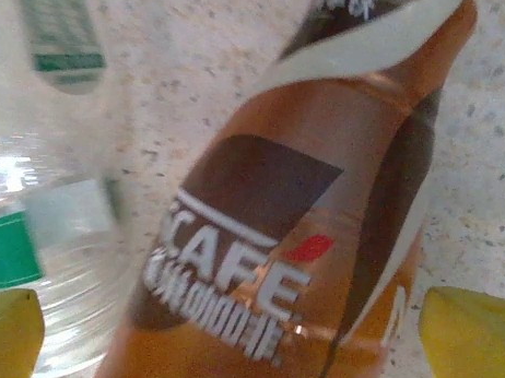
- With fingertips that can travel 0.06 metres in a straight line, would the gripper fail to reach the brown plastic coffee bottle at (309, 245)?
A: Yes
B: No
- B
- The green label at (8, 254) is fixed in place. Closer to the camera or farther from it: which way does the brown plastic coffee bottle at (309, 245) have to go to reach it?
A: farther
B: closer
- A
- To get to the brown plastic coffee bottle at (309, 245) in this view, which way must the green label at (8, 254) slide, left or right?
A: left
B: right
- B
